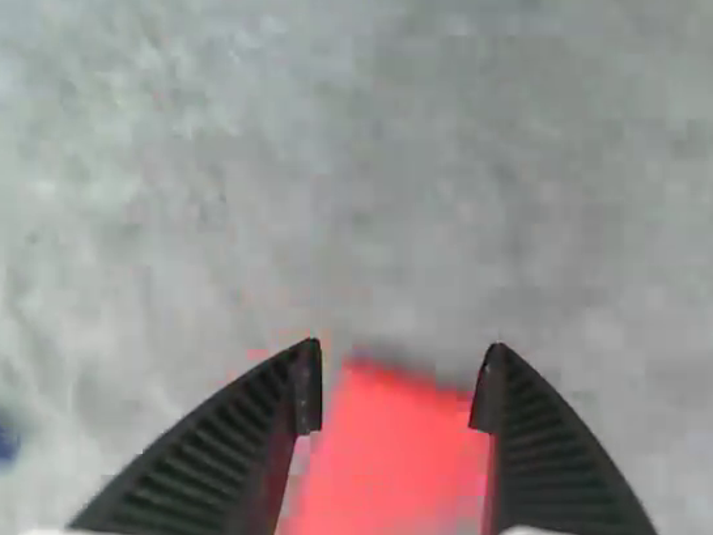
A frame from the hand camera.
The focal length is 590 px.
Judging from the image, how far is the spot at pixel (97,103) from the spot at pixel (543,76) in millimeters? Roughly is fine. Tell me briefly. Roughly 107mm in a straight line.
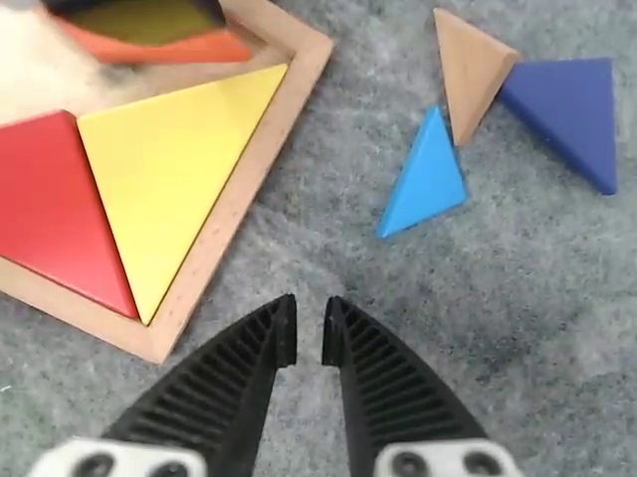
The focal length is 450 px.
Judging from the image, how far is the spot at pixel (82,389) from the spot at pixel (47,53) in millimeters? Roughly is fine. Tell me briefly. Roughly 112mm in a straight line.
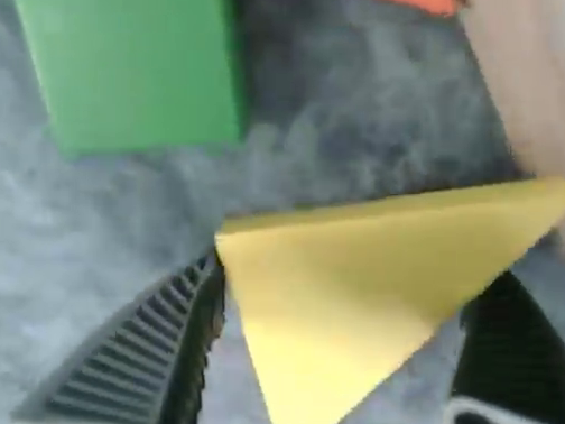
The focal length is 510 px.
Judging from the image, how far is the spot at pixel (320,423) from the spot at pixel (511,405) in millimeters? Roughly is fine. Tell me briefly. Roughly 58mm in a straight line.
